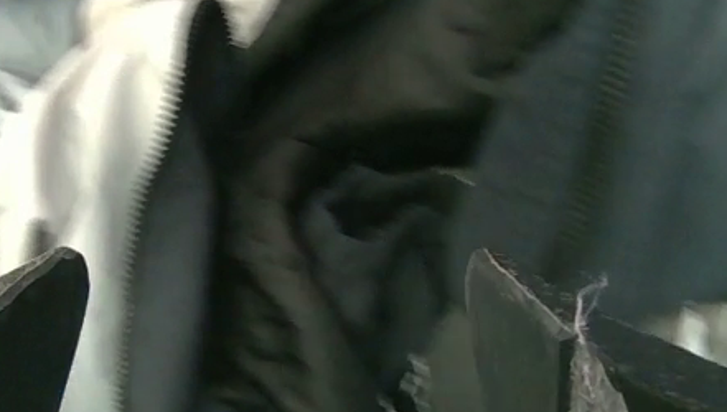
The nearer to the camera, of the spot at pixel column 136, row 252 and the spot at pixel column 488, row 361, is the spot at pixel column 488, row 361.
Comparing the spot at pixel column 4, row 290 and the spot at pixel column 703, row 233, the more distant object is the spot at pixel column 703, row 233.
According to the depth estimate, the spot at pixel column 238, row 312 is three hundred thirty millimetres from the camera.
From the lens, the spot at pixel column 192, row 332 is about three hundred three millimetres away.
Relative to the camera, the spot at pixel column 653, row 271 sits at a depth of two hundred eighty-four millimetres.
